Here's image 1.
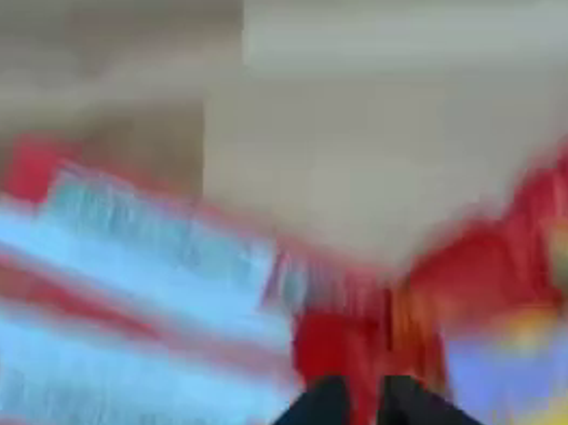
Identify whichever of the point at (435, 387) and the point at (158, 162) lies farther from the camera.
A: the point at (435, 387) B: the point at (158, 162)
B

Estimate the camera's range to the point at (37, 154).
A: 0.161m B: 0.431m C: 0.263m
C

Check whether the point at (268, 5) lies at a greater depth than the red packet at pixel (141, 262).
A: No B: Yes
B

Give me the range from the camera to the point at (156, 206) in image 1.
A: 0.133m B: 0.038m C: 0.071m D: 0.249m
D

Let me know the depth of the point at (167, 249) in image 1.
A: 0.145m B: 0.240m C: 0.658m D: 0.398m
B

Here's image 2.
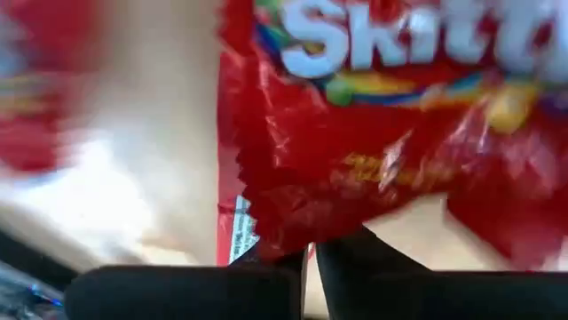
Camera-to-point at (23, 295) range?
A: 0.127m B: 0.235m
B

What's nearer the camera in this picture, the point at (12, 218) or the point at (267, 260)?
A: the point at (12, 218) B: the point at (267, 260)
B

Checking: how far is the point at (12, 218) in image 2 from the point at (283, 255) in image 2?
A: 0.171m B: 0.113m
A

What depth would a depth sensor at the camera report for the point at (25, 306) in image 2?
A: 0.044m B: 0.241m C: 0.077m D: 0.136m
B

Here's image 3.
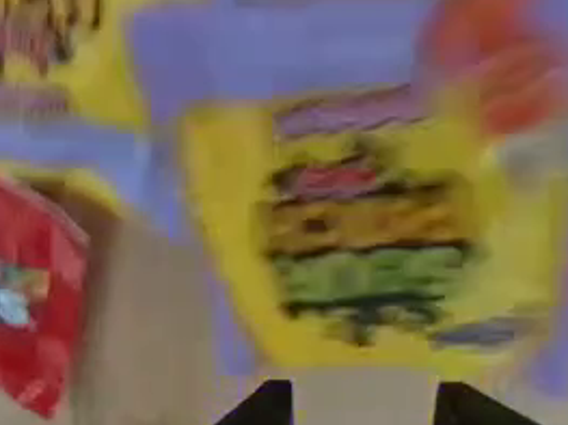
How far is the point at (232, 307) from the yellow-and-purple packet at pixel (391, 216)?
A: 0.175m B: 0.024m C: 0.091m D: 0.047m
D

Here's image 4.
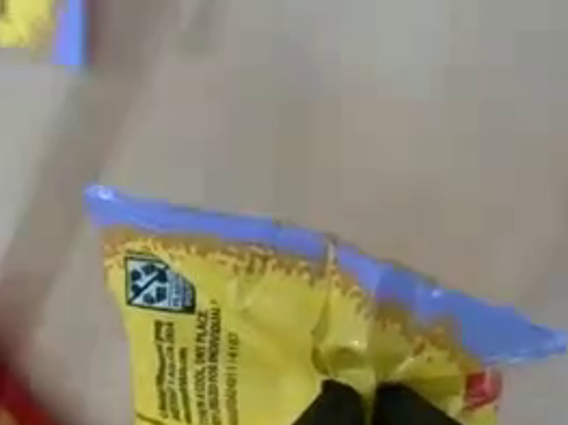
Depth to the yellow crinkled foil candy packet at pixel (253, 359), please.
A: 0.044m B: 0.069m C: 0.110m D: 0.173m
C

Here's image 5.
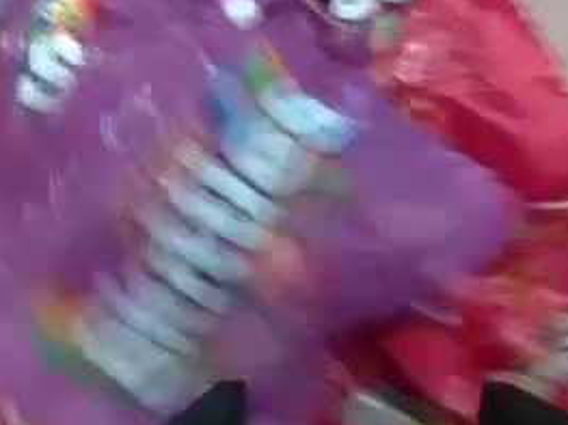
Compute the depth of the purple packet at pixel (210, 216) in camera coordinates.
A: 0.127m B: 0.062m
A

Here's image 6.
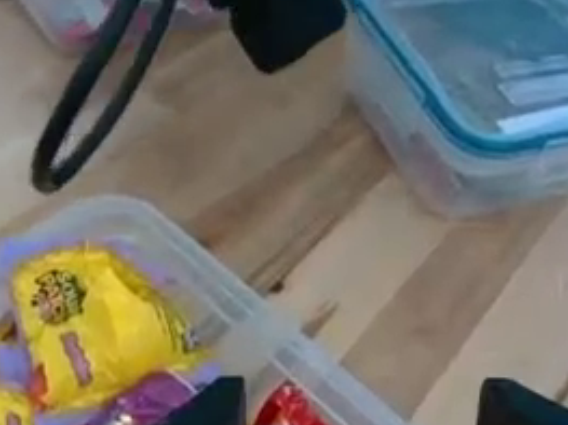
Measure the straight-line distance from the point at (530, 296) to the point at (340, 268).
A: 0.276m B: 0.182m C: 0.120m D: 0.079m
C

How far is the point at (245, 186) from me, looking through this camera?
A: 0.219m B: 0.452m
B

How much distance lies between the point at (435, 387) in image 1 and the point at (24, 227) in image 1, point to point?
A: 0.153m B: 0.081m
A

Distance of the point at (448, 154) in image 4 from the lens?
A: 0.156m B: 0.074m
A

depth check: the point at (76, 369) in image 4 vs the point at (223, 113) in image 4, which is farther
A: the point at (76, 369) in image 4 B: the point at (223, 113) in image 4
A

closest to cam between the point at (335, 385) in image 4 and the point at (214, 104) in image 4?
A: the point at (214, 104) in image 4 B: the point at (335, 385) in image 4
B

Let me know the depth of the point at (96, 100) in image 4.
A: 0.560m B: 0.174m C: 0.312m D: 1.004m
B

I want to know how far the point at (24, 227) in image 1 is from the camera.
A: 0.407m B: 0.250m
B

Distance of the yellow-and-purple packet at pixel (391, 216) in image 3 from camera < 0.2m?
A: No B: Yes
B

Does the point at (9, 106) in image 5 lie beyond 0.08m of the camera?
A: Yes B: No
A

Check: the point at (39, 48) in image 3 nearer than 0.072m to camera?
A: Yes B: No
B

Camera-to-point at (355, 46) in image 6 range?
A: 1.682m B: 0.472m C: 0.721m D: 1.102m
B

